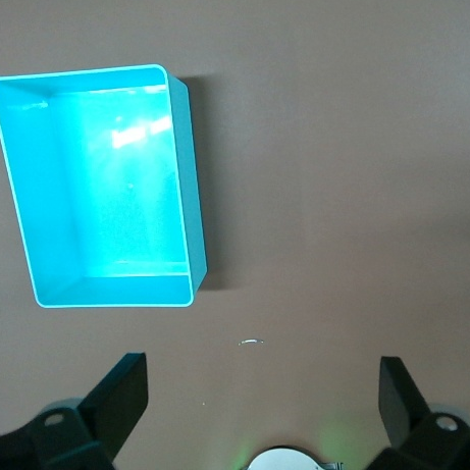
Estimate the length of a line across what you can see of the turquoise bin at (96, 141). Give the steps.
Physical span ≈ 25.0 cm
Edge pixels: (14, 200), (195, 180)
Span in the image = sqrt((195 - 14)^2 + (200 - 180)^2) = 182 px
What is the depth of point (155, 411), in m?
0.723
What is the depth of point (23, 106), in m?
0.559
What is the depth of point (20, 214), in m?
0.550
